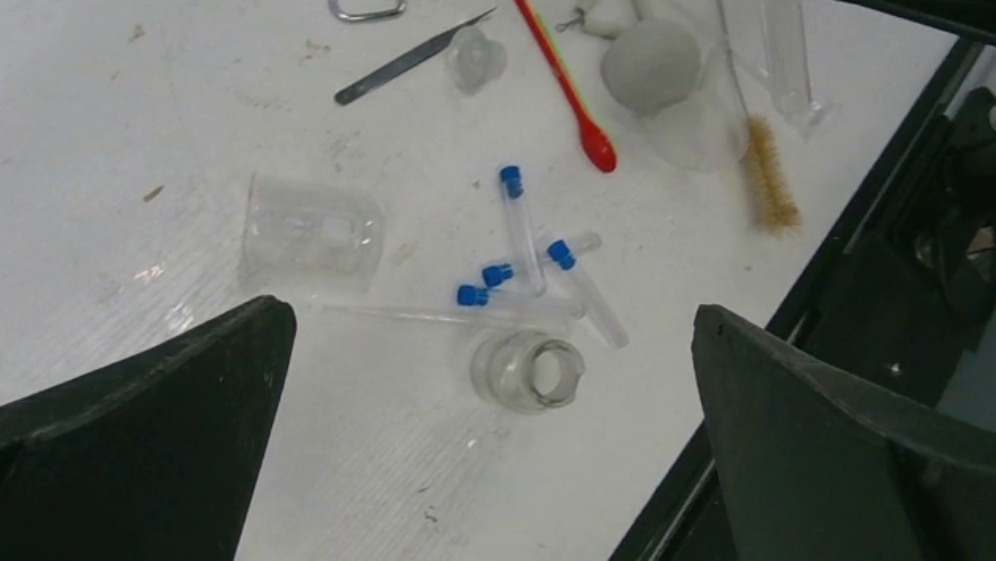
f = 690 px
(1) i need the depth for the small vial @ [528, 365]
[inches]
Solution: 13.7 in
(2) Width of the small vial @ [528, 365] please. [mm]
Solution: 45 mm
